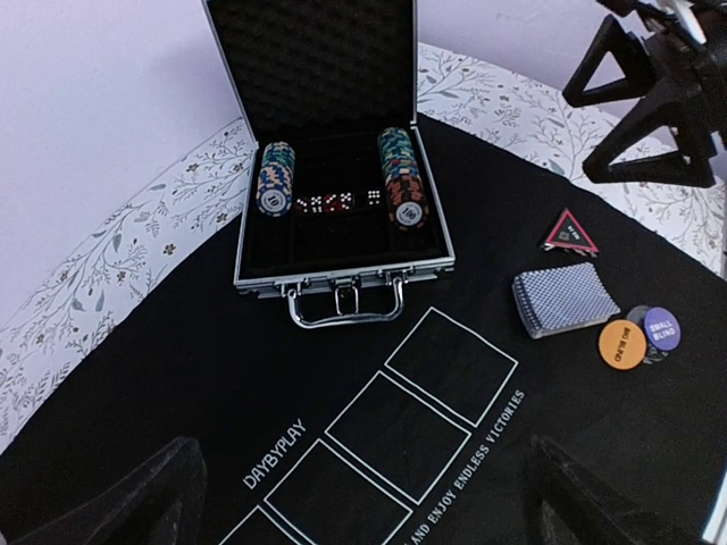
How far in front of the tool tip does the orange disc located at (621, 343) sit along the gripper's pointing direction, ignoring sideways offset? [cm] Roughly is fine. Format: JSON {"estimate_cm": 18}
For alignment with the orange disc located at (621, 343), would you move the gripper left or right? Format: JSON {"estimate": "right"}
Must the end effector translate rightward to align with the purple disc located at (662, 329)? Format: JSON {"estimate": true}
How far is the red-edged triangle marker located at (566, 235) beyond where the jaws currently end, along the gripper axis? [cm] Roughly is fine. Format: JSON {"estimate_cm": 29}
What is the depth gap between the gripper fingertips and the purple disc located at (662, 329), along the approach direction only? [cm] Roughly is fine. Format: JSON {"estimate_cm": 18}
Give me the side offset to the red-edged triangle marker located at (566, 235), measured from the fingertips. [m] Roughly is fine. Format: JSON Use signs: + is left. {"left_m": -0.22}
